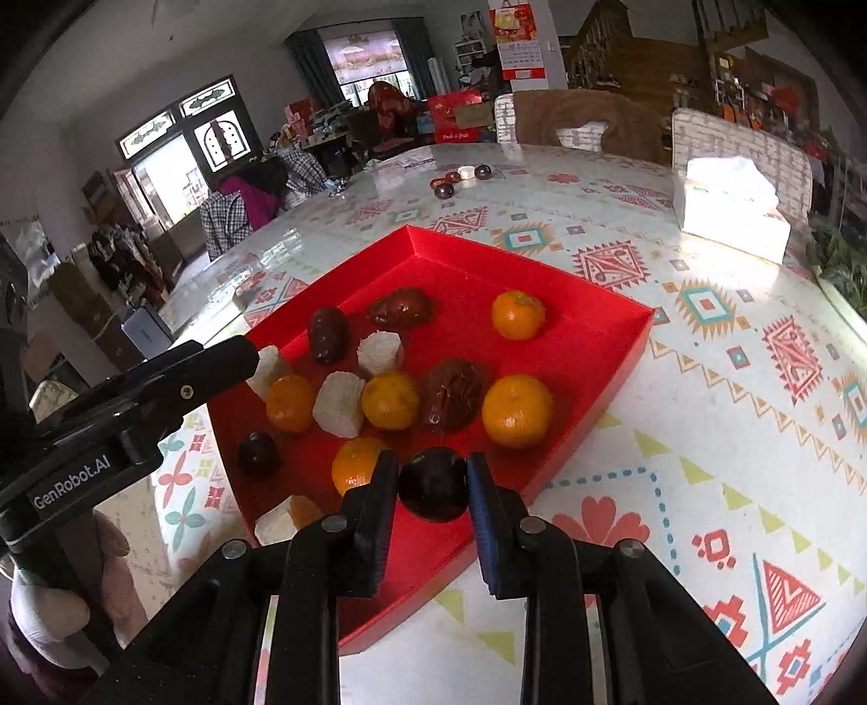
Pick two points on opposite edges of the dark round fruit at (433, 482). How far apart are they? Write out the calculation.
True size ~ 2.7 cm
Opposite edges: (433, 447), (433, 523)
Size in pixels = 523 - 447 = 76 px
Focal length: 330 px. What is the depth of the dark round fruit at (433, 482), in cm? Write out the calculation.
Distance = focal length * true size / size in pixels = 330 * 2.7 / 76 = 11.7 cm
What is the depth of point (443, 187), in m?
0.409
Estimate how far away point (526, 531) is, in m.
0.074
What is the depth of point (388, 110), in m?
2.577
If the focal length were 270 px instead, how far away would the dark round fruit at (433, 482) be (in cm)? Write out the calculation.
Distance = focal length * true size / size in pixels = 270 * 2.7 / 76 = 9.6 cm
